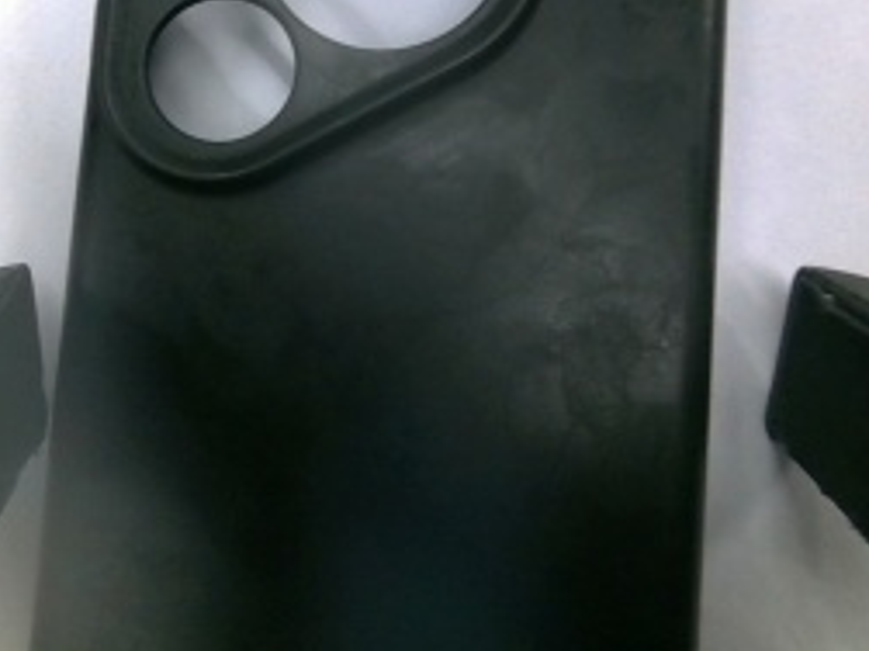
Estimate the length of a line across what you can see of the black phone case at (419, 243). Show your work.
True size ≈ 7.6 cm
Endpoints: (73, 229), (710, 256)
Size in the image = √((710 - 73)² + (256 - 229)²) = 638 px
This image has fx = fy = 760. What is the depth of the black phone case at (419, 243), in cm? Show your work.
Depth = focal length · true size / size in the image = 760 · 7.6 / 638 = 9.1 cm
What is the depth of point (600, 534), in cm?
8.0
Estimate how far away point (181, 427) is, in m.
0.083
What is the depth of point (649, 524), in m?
0.085
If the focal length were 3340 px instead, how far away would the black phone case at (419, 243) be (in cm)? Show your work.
Depth = focal length · true size / size in the image = 3340 · 7.6 / 638 = 39.8 cm
